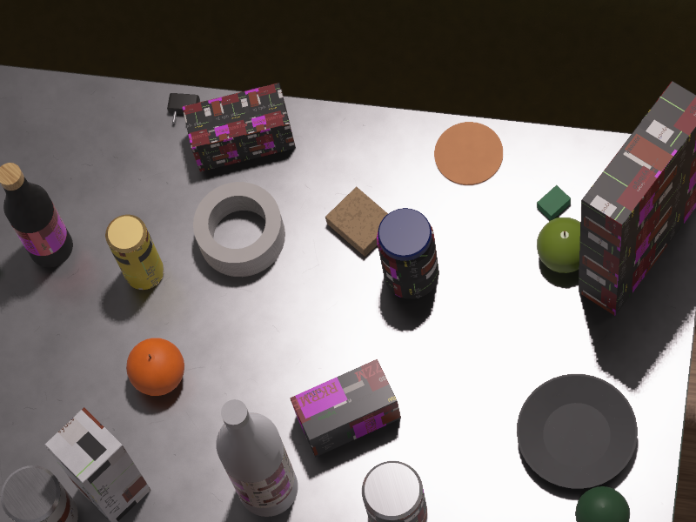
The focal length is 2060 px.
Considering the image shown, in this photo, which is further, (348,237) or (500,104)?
(500,104)

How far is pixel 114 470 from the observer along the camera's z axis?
2.473 meters

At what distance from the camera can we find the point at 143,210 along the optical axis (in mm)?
2763

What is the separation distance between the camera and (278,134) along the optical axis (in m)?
2.730

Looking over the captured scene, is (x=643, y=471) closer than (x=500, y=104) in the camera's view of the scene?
Yes

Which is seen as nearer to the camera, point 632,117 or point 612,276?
point 612,276

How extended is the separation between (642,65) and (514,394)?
0.537 m

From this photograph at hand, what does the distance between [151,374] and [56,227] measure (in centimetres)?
23.6

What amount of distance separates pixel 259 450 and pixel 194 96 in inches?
24.14

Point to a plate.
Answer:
[577,431]

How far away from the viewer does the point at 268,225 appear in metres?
2.685

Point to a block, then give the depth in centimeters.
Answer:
[553, 203], 269.4 centimeters

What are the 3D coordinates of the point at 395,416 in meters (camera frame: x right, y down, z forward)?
(0.060, 0.196, 2.601)

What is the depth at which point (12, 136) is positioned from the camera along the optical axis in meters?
2.825

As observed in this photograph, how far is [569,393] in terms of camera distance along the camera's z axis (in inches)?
102.35

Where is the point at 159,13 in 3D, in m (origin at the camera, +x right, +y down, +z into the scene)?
(-0.269, -0.354, 2.951)

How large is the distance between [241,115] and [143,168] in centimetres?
16.5

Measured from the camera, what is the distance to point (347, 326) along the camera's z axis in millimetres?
2673

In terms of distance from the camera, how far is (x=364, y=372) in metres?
2.572
